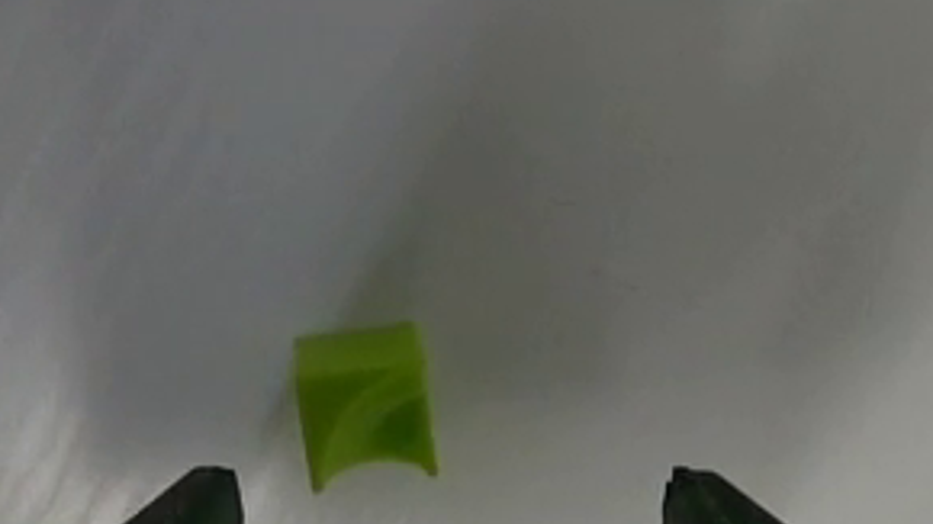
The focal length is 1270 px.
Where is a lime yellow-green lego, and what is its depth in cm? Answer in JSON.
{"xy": [365, 406], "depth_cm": 15.4}
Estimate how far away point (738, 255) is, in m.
0.163
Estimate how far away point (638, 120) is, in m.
0.155
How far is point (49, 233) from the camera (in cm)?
15.1
